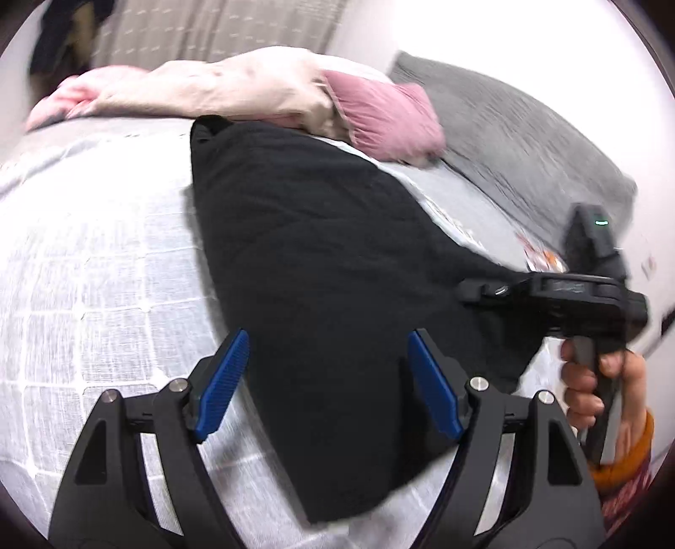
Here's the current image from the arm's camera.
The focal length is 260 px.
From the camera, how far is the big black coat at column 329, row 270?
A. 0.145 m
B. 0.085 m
A.
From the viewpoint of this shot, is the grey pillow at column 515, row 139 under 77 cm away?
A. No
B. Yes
A.
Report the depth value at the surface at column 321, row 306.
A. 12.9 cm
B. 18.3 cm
A.
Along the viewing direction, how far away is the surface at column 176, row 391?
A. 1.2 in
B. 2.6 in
B.
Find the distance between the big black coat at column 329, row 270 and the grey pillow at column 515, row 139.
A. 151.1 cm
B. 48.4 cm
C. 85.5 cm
A.
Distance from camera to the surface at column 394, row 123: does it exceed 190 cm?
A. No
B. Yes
A.
